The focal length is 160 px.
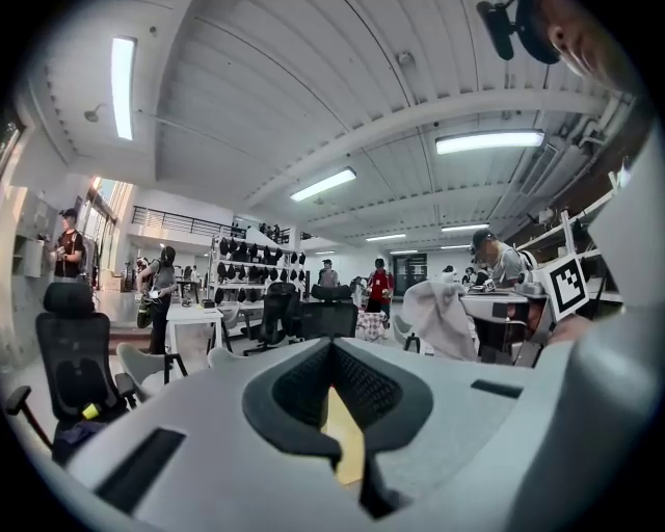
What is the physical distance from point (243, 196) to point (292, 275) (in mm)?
2070

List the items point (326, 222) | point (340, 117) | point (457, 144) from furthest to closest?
point (326, 222) → point (340, 117) → point (457, 144)

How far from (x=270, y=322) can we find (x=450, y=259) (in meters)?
5.268

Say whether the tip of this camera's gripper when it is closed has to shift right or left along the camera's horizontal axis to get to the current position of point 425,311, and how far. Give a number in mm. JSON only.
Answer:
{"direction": "right", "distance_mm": 135}

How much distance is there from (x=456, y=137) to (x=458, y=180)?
59.76 inches

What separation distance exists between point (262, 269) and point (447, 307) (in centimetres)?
314.7

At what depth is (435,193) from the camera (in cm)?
259.5

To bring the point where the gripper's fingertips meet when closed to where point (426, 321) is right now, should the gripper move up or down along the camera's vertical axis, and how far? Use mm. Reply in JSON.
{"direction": "down", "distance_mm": 35}

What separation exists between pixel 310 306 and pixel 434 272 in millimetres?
4826

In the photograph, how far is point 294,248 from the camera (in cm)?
425.7

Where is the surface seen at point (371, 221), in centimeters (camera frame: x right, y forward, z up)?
(118.2, 437.1, 115.2)

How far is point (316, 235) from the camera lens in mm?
4760

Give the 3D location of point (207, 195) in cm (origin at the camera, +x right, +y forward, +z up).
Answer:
(-242.1, 248.2, 129.6)

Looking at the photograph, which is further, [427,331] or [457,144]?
[457,144]

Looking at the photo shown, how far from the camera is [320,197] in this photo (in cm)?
256.8

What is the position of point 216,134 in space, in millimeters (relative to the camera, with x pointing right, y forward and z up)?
(-1397, 1344, 1564)

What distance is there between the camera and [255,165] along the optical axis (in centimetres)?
207.1

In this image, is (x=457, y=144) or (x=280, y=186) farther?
(x=280, y=186)

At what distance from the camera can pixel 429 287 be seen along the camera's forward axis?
21.1 centimetres

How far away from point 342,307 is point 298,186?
235.8 cm

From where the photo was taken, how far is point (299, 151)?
184.2cm

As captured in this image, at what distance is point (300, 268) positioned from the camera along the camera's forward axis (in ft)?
12.305

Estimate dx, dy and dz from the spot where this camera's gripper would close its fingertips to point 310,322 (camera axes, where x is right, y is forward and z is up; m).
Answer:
(-0.179, 1.148, -0.460)

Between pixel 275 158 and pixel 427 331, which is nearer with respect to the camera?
pixel 427 331

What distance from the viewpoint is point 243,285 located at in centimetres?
262.9

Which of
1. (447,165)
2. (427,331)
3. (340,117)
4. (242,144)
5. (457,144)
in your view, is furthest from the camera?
(447,165)

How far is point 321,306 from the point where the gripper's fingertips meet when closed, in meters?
1.278
